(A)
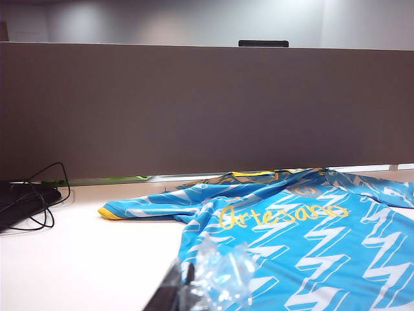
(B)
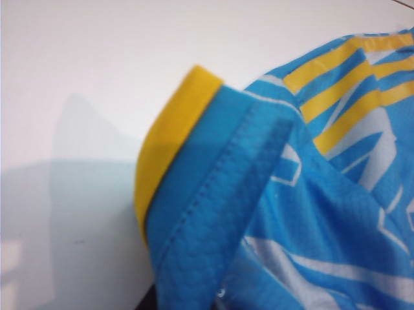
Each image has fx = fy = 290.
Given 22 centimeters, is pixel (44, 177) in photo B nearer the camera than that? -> Yes
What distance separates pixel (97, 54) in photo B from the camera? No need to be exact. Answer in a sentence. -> Pixel (97, 54) in photo B sits about 13 centimeters away.
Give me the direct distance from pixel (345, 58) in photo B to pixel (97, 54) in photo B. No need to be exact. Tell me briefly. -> approx 15 centimeters
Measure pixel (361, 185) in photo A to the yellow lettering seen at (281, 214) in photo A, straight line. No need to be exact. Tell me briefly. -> Somewhere around 30 centimeters.
